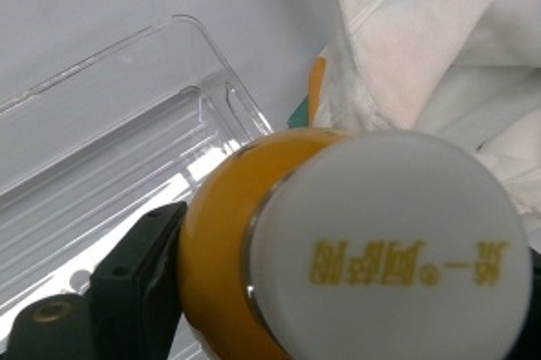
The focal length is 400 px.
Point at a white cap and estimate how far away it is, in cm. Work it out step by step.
Location: (390, 276)
Edge pixels: (282, 344), (506, 195)
Span in pixels = sqrt((506 - 282)^2 + (344 - 195)^2) = 269 px
True span: about 3.5 cm
Distance = focal length * true span / span in pixels = 400 * 3.5 / 269 = 5.2 cm
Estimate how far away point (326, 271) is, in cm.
5.0
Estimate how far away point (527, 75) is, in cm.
29.8
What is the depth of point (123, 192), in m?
0.249
